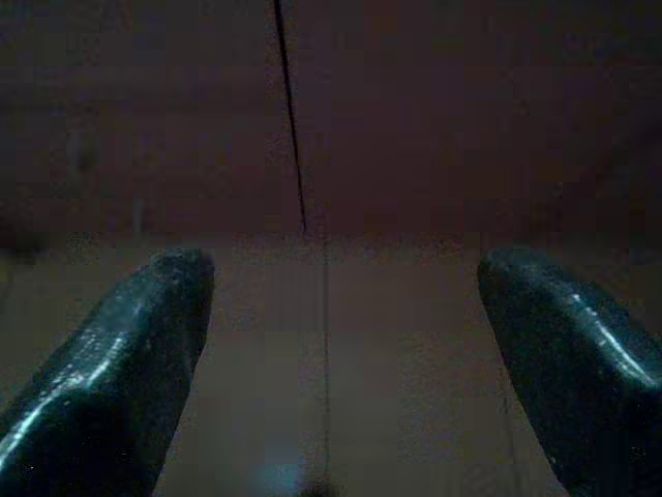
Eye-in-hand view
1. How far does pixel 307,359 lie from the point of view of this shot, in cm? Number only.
71.0
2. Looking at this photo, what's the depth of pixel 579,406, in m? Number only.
0.065
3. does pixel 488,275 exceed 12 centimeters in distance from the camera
No
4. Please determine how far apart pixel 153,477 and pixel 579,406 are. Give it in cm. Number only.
7.0
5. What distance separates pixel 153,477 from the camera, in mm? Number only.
70
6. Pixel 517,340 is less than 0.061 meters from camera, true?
No
